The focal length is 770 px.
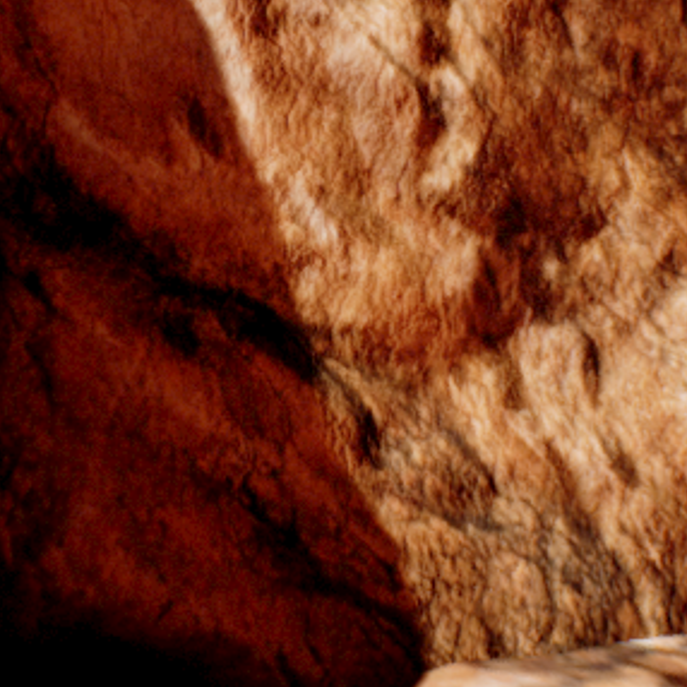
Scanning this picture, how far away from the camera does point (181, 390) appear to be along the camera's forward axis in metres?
5.06

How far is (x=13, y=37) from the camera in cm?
474

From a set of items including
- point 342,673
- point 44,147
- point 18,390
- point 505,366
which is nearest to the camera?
point 18,390

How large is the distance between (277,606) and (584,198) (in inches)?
155

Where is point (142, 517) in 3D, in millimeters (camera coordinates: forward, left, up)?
(4978, 1285, -1062)

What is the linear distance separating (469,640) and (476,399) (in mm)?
1663

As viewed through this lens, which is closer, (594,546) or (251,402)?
(251,402)

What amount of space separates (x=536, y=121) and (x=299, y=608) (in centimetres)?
399

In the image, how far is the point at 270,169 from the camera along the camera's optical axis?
18.0 ft

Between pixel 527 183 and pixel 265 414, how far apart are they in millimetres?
2762

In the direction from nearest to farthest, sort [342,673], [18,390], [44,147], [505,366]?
[18,390]
[44,147]
[342,673]
[505,366]

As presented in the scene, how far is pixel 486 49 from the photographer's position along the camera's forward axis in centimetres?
590

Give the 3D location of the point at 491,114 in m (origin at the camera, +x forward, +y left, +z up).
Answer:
(5.94, -1.13, 1.80)

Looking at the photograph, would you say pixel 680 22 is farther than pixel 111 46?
Yes

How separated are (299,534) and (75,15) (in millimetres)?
3921

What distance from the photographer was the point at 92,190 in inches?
202

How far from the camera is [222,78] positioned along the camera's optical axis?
209 inches

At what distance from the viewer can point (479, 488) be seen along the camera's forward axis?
6246mm

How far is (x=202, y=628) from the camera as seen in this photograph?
531cm

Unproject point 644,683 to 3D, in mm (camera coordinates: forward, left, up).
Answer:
(6062, -1969, -2209)

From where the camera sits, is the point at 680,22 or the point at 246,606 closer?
the point at 246,606

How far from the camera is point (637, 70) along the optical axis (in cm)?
657

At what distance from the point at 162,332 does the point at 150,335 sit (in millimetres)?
84
